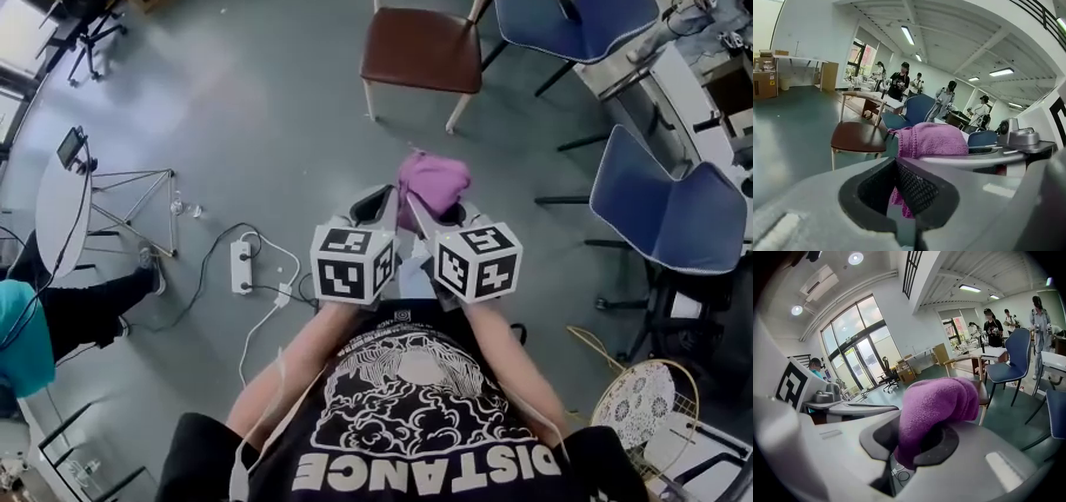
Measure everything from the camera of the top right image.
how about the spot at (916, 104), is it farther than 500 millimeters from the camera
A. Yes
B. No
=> A
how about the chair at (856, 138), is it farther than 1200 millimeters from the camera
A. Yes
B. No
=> B
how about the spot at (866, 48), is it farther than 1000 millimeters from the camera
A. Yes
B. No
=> A
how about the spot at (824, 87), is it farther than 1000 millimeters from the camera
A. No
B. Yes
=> B
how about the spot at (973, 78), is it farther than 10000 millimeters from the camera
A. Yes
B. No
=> B
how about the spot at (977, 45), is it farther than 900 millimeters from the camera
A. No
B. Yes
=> B
